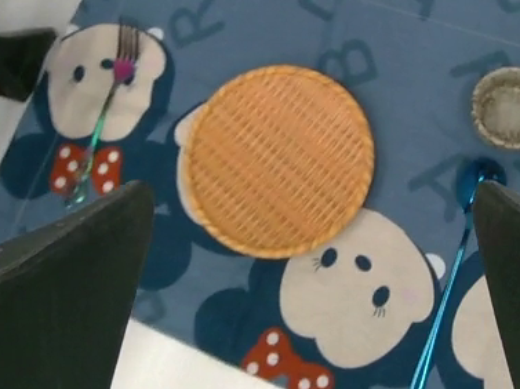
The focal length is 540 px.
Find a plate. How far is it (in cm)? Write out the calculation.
Position in the image: (279, 159)
Edge pixels: (178, 162), (374, 162)
Apparent size = 374 - 178 = 196 px
True size: about 18.4 cm
Depth = focal length * true size / apparent size = 540 * 18.4 / 196 = 50.7 cm
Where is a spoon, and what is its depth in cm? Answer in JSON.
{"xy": [448, 293], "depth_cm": 46.0}
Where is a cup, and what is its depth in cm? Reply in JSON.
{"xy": [516, 106], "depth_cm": 48.9}
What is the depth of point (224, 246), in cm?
50.1
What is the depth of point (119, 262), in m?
0.13
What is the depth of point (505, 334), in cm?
12.5
